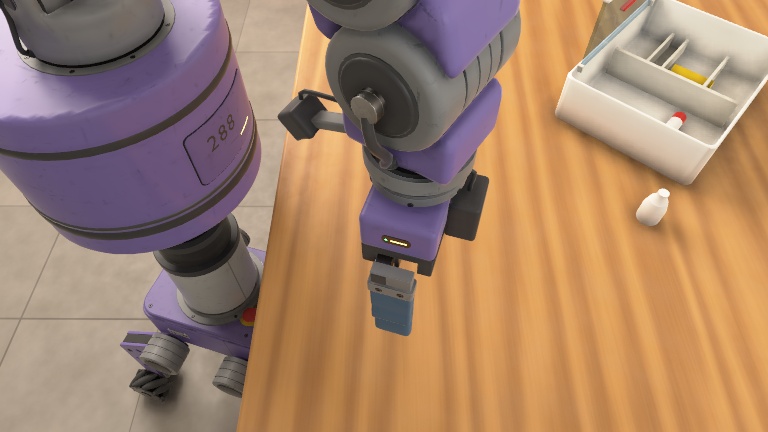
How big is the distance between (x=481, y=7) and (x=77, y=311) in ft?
5.586

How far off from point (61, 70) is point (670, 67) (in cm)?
104.0

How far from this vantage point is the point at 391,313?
0.377m

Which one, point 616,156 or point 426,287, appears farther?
point 616,156

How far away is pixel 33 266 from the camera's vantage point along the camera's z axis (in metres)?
1.667

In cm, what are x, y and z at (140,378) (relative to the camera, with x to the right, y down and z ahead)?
(-63.1, 42.1, 135.7)

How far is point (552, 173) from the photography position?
89.3cm

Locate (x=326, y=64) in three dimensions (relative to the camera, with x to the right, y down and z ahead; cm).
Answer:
(-2.8, -7.3, 25.2)

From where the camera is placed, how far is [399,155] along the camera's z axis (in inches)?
11.22

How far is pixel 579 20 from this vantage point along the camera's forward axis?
45.12 inches

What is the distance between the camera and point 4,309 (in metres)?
1.580

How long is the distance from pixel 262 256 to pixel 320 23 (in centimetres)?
101.5

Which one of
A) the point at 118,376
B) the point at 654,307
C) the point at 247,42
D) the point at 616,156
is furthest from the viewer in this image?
the point at 247,42

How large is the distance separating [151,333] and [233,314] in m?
0.238

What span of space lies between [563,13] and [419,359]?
86.3 centimetres

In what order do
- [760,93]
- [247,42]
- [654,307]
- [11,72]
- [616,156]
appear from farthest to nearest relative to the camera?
[247,42], [760,93], [616,156], [654,307], [11,72]

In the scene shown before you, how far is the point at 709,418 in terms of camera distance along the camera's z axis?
2.155 ft

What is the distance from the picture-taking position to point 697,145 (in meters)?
0.807

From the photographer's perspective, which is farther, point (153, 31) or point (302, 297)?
point (302, 297)

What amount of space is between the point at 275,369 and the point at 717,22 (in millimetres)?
1007

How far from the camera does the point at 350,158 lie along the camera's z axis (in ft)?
3.011

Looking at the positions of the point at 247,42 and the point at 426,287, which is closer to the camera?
the point at 426,287

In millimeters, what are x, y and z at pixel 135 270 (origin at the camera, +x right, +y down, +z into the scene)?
(-785, 172, 1654)
